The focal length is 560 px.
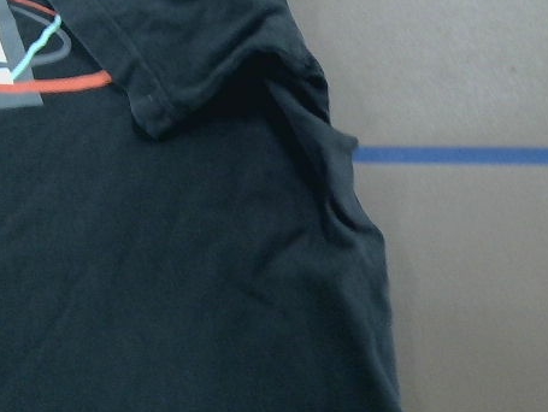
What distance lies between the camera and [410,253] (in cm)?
28.4

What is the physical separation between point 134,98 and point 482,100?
196 millimetres

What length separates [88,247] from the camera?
1.004 ft

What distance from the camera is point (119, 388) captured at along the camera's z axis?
0.934 ft

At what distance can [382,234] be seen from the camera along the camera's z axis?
0.281 metres

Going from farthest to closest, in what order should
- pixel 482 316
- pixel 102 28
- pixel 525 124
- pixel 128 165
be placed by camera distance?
pixel 102 28, pixel 128 165, pixel 525 124, pixel 482 316

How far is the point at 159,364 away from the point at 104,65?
0.582ft

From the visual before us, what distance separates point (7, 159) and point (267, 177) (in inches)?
5.98

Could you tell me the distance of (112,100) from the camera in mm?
330

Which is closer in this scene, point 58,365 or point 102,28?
point 58,365

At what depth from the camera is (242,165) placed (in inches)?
12.11

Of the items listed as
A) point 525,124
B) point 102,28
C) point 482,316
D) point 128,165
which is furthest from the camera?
point 102,28

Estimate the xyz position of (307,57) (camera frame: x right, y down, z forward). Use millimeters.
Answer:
(18, -81, 300)

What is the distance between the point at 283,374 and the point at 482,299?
0.340ft

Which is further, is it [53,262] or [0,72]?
[0,72]

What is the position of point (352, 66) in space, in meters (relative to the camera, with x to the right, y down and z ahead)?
(0.045, -0.080, 0.317)

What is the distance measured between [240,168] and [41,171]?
4.51 inches

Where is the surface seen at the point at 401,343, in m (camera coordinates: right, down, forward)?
(0.062, 0.067, 0.273)

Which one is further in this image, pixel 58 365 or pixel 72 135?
pixel 72 135

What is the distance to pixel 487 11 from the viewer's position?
1.030 ft

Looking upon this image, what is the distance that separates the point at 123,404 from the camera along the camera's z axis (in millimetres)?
282

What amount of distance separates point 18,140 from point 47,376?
0.135m

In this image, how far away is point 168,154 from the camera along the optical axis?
31.6cm
